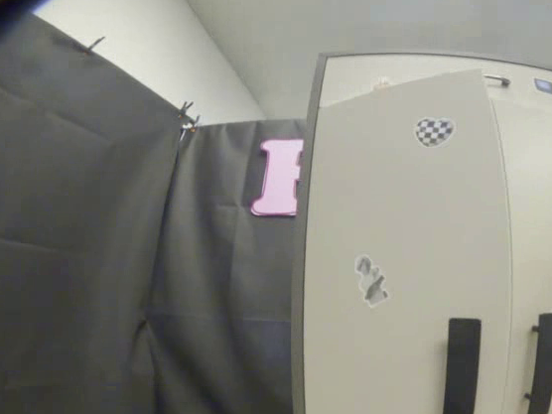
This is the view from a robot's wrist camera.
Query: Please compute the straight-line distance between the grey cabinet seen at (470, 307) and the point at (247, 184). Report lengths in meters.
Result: 0.939 meters.
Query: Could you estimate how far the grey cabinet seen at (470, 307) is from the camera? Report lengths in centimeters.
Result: 26.6 centimeters.
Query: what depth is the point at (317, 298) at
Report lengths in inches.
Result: 14.9 inches.
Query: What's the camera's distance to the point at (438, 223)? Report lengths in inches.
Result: 12.6 inches.
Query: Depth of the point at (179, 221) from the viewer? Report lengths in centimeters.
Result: 110.5 centimeters.
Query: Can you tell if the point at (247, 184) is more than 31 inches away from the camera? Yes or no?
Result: Yes.
